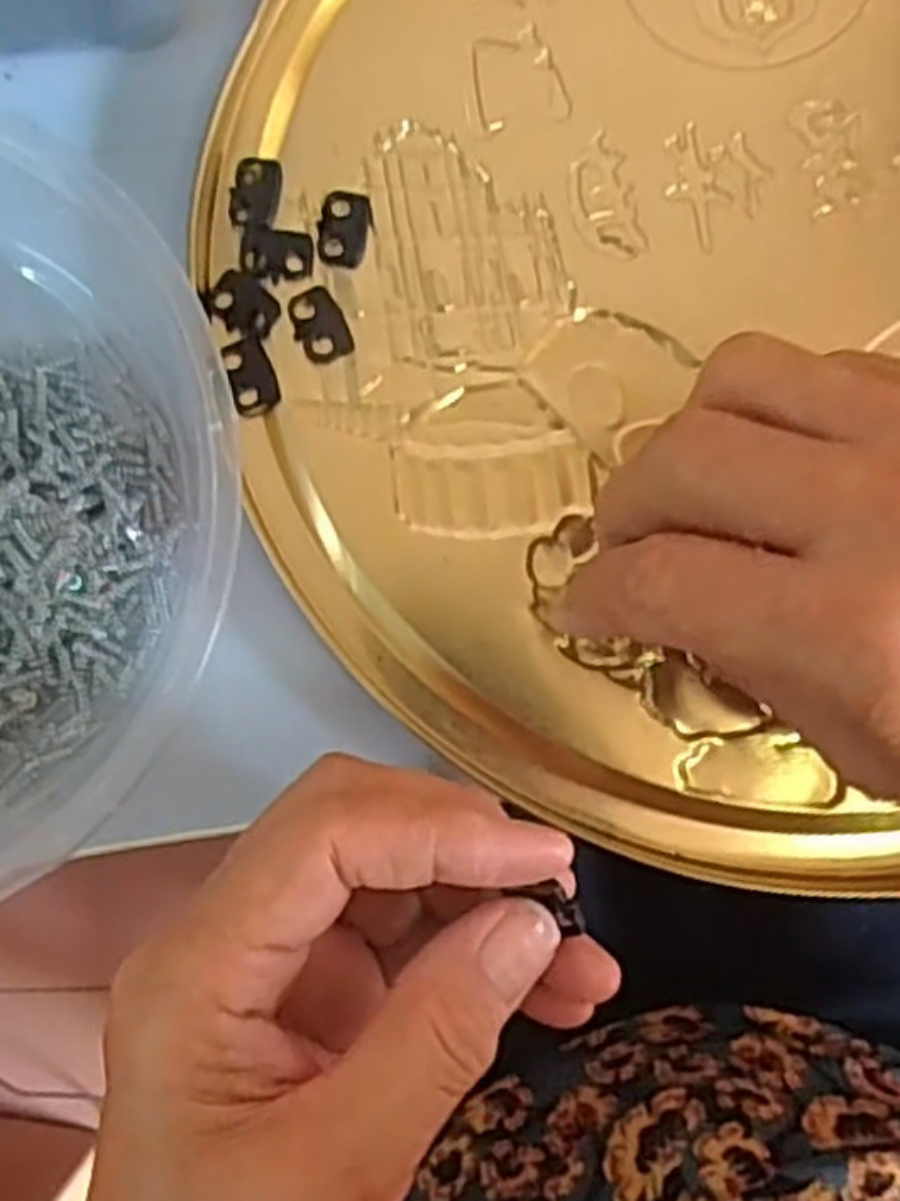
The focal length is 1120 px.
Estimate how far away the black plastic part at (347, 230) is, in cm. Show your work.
Opposite edges: (344, 190), (344, 269)
Real span ≈ 2.0 cm
Span in pixels = 269 - 190 = 79 px
Distance = focal length · real span / span in pixels = 1120 · 2.0 / 79 = 28.4 cm
